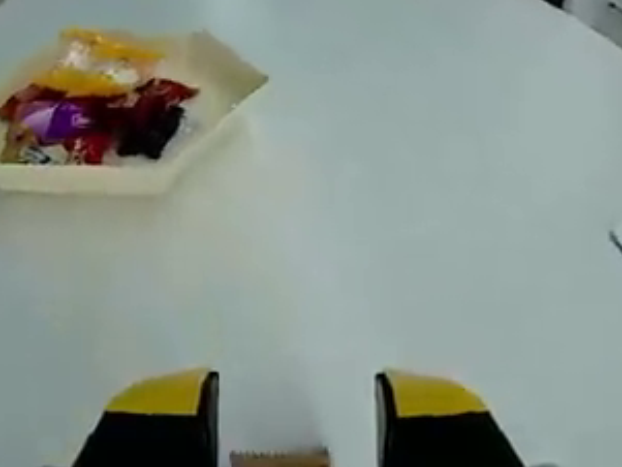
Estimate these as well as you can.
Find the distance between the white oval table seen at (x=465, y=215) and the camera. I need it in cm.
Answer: about 25.4 centimeters
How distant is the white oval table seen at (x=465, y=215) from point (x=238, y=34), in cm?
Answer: about 30.0 centimeters
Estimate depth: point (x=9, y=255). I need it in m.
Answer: about 0.185 meters
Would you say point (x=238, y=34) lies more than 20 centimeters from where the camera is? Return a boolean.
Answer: true
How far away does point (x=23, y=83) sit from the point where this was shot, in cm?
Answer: about 26.5 centimeters
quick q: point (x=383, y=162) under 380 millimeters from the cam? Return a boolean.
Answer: true
